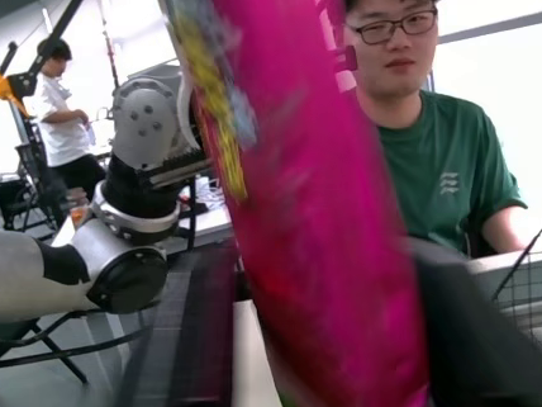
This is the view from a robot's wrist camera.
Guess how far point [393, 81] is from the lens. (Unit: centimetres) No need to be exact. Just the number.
87
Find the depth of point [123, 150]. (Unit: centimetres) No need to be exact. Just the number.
34
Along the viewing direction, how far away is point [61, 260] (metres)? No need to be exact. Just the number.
0.37
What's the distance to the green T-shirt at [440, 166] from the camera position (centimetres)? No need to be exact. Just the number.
91
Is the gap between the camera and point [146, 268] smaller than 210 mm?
no
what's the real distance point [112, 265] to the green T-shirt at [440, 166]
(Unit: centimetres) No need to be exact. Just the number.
70
